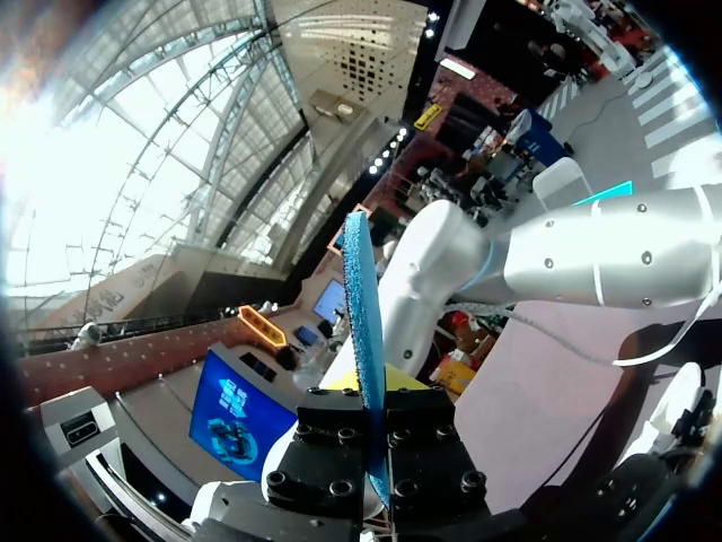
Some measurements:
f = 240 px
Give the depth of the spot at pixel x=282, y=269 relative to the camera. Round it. 673 cm
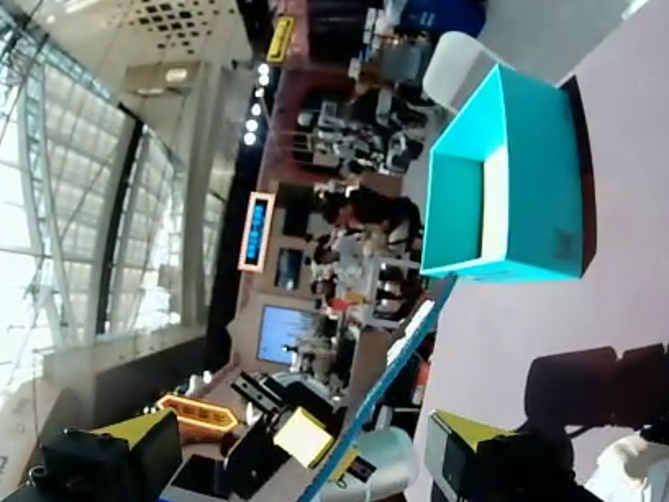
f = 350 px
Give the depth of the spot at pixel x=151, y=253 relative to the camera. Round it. 587 cm
